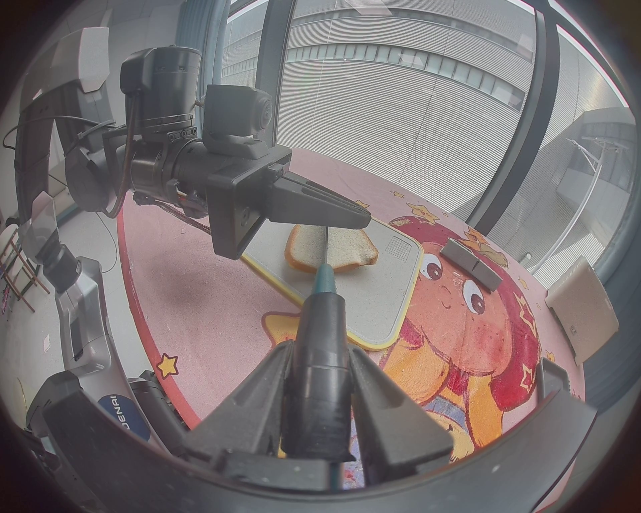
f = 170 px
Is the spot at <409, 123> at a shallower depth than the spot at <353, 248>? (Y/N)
N

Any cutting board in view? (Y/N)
Y

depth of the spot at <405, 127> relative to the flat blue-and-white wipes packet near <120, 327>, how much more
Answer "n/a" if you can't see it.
n/a

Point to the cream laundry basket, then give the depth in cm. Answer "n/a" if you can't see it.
n/a

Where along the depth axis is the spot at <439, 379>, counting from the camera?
11.9 cm

